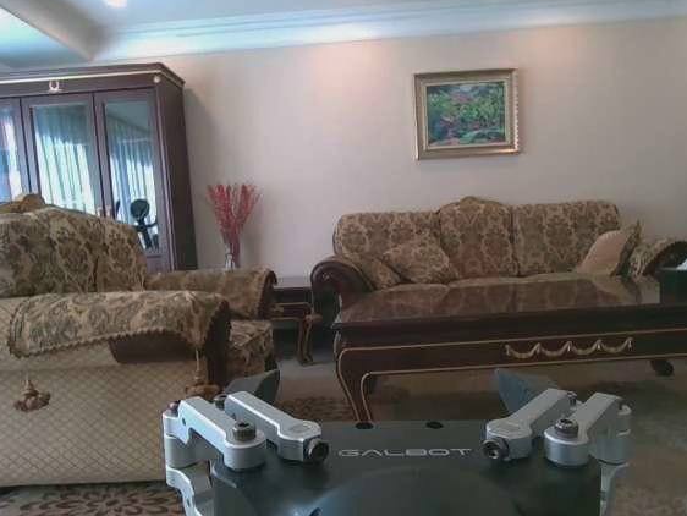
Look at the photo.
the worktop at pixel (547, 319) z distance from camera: 1671 mm
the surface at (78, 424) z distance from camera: 1585 mm
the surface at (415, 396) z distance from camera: 2350 mm
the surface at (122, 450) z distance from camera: 1577 mm
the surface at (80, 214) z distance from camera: 2014 mm
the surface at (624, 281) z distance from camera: 2309 mm
